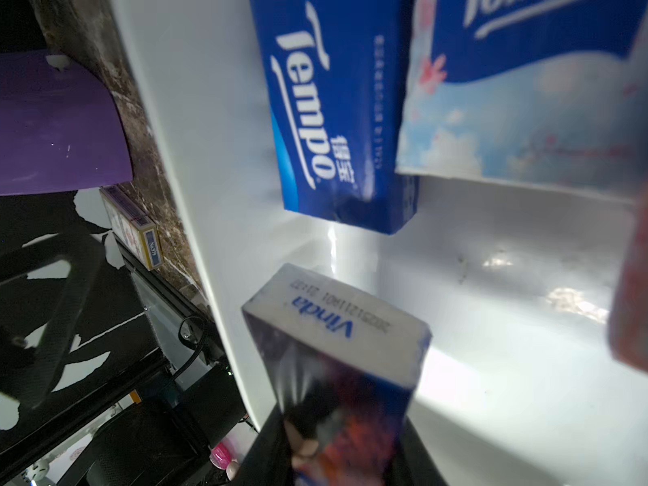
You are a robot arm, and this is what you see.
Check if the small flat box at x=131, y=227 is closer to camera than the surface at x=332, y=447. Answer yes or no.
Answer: No.
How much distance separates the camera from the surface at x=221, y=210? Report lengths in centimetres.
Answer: 10.0cm.
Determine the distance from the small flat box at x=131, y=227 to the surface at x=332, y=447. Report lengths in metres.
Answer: 0.326m.
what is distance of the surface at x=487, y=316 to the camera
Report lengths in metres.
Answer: 0.106m.
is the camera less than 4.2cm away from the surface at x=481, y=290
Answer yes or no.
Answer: No.
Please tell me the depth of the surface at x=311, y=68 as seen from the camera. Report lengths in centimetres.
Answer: 7.6cm.
